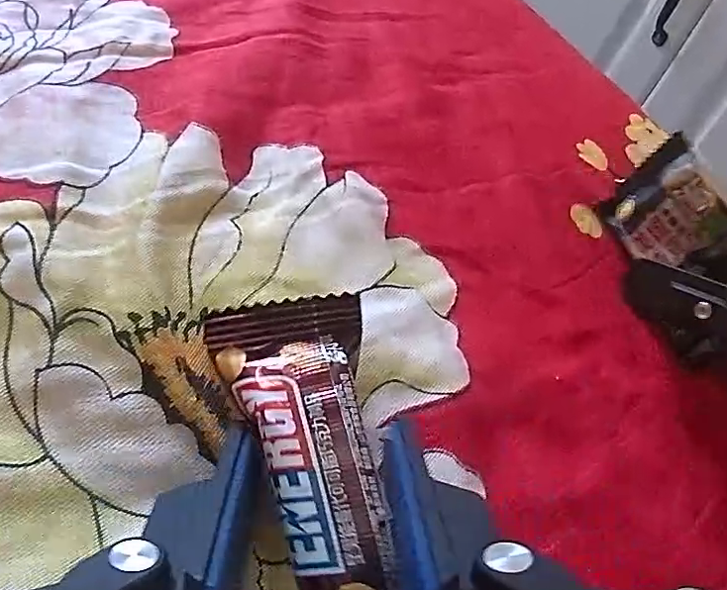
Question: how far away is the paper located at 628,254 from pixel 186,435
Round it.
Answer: I don't see the paper anywhere in the frame.

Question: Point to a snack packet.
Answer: 680,210

